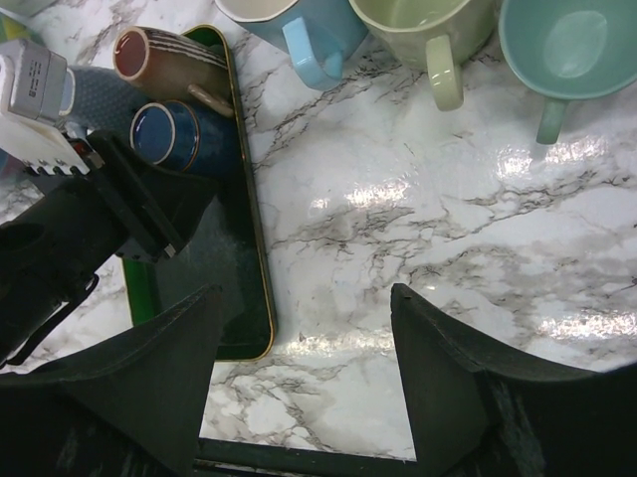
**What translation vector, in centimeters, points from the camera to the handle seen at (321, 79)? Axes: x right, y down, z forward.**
0.0, -10.2, 24.5

